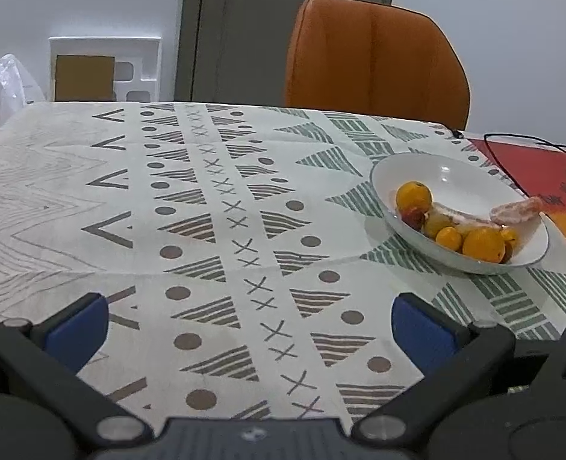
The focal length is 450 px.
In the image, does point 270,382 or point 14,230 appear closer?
point 270,382

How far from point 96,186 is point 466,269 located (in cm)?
35.9

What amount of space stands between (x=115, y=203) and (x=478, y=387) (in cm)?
37.1

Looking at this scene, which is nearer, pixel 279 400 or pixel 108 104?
pixel 279 400

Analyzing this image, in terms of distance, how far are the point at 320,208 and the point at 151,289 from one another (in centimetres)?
19.3

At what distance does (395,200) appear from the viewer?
0.458m

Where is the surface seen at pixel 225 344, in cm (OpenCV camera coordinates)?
(-3.8, 7.8, 29.7)

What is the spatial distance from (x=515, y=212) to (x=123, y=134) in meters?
0.460

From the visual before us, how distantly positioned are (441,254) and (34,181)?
0.395 meters

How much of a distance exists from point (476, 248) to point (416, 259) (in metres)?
0.059

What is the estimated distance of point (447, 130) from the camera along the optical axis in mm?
712

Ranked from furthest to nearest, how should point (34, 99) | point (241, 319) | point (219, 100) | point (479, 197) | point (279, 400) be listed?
point (219, 100) → point (34, 99) → point (479, 197) → point (241, 319) → point (279, 400)

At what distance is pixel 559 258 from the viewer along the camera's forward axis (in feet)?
1.479

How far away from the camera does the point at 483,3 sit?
1.222 metres

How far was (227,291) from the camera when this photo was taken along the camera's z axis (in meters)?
0.339

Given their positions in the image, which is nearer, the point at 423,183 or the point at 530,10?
the point at 423,183

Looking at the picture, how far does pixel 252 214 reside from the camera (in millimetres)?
412

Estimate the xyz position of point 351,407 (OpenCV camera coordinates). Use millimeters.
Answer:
(45, 114, 269)

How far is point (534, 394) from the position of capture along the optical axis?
66 millimetres

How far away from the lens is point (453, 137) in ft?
2.268

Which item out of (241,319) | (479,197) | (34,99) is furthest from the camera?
(34,99)

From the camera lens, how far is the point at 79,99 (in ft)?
5.286

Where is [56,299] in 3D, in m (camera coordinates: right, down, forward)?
(-0.161, 0.053, 0.291)
